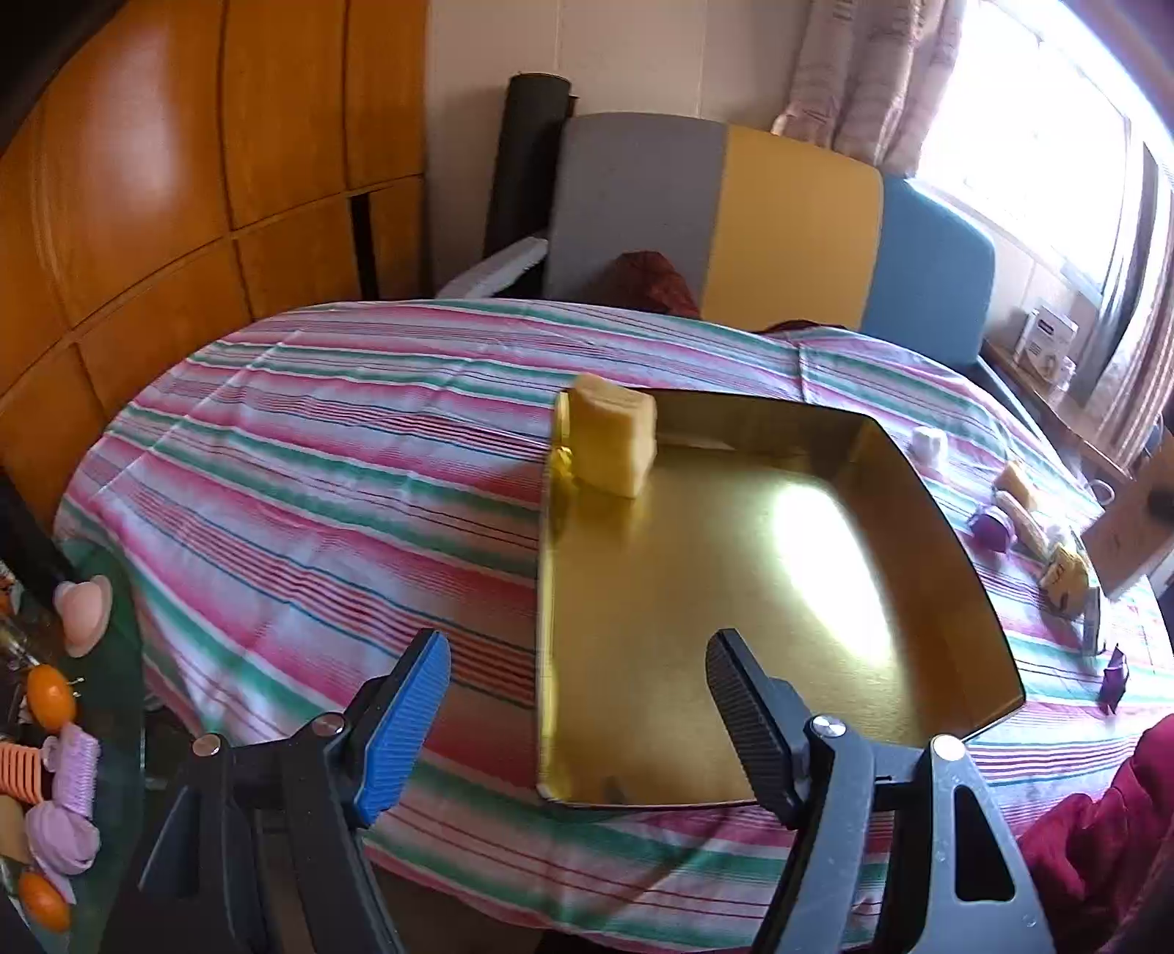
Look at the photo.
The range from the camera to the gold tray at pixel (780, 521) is thirty-one centimetres.
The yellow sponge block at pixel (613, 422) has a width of six centimetres.
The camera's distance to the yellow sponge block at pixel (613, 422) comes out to twenty-eight centimetres.
